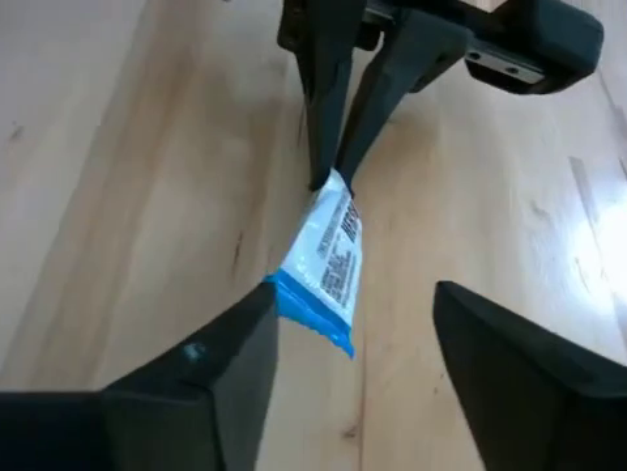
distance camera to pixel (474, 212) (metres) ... 0.210
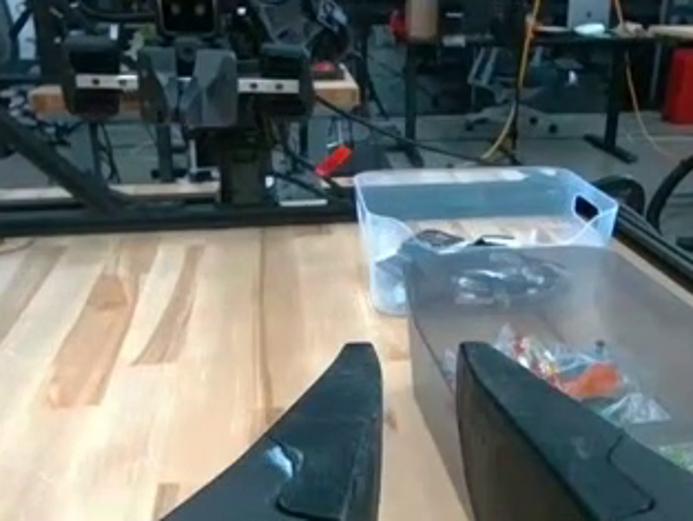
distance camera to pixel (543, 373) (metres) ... 0.418
